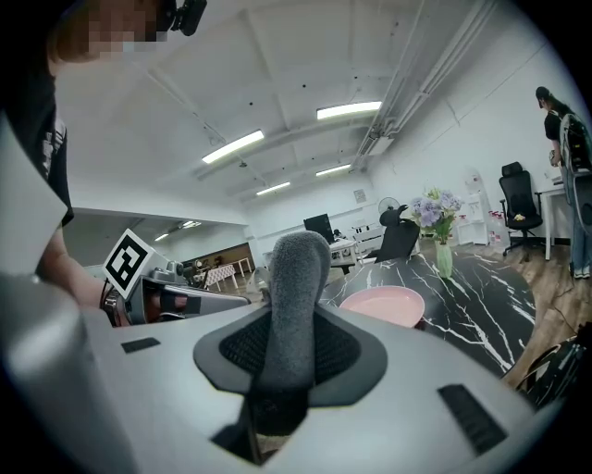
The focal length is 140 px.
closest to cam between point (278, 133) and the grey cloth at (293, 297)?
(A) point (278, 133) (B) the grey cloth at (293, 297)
(B) the grey cloth at (293, 297)
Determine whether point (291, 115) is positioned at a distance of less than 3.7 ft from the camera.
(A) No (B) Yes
(A) No
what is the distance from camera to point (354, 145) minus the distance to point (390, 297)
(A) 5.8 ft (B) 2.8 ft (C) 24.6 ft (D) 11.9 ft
(D) 11.9 ft
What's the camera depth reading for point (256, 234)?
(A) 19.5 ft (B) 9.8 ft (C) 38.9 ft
(A) 19.5 ft
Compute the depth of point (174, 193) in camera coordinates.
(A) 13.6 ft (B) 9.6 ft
(B) 9.6 ft
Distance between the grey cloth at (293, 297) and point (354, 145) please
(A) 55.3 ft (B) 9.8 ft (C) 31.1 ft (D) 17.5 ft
(D) 17.5 ft
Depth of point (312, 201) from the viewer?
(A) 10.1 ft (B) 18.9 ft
(B) 18.9 ft
